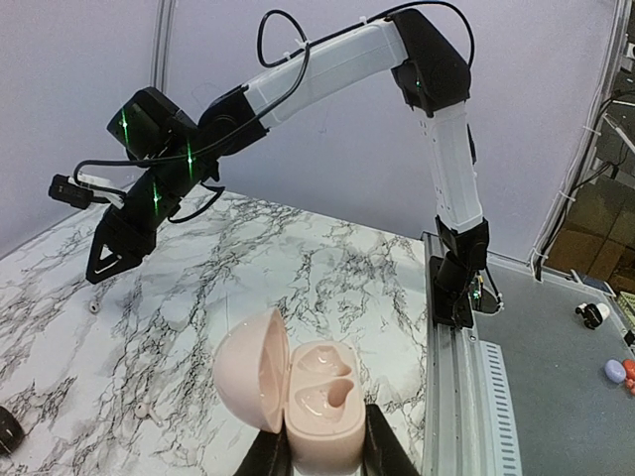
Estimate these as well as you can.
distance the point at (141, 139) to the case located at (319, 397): 33.5 cm
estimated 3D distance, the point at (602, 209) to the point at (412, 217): 238.9 cm
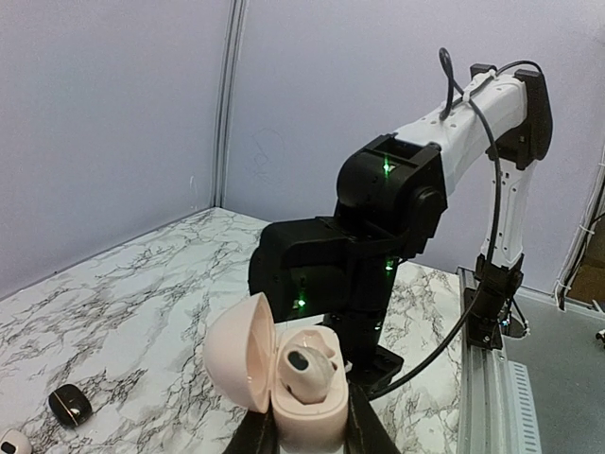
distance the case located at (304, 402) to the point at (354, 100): 76.3 cm
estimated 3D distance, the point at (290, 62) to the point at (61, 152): 59.4 cm
